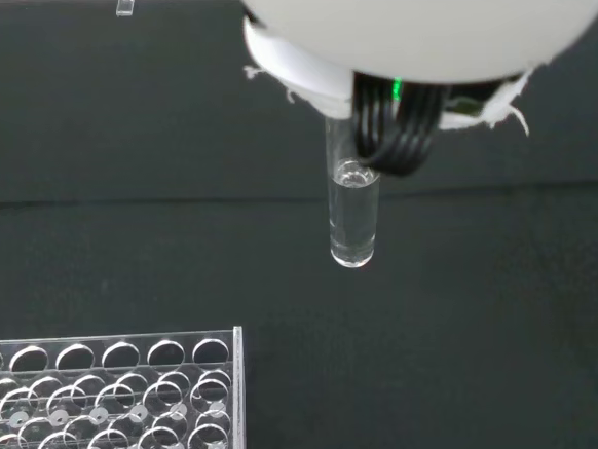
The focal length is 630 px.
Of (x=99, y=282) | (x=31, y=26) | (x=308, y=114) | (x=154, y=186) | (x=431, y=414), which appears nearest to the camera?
(x=431, y=414)

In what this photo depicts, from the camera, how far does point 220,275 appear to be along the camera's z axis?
0.459m

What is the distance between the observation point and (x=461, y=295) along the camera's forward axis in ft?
1.502

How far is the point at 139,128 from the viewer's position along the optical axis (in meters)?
0.566

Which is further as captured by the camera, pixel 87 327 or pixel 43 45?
pixel 43 45

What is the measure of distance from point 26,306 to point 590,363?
383 mm

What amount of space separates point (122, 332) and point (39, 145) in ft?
0.703

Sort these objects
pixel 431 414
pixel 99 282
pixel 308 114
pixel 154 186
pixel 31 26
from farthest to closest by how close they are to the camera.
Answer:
1. pixel 31 26
2. pixel 308 114
3. pixel 154 186
4. pixel 99 282
5. pixel 431 414

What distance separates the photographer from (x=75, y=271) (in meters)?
0.455

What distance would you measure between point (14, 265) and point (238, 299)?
165 millimetres

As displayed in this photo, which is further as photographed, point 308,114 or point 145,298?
point 308,114

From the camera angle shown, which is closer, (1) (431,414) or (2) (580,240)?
(1) (431,414)

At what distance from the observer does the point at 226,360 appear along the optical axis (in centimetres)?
40.7

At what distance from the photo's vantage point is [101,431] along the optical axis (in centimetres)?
37.3

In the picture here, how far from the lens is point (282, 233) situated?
48.9cm

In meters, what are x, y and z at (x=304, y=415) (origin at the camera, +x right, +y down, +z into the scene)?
(0.003, 0.119, 0.390)

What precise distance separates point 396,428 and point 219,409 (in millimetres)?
109

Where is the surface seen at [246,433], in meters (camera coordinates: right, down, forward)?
(-0.032, 0.126, 0.380)

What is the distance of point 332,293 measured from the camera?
453mm

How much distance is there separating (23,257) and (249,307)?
0.564 ft

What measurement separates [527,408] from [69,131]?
0.431 meters

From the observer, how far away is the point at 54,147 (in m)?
0.544

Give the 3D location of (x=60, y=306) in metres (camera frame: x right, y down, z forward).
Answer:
(-0.165, 0.057, 0.434)
